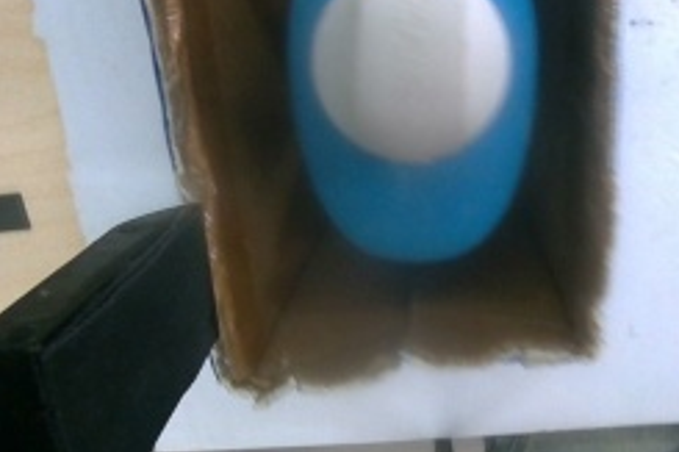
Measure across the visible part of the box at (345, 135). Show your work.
Real span ≈ 9.8 cm
Edge pixels: (173, 135), (611, 135)
Apparent span = 611 - 173 = 438 px
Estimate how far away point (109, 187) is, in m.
0.315
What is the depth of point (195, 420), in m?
0.343
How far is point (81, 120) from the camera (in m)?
0.304
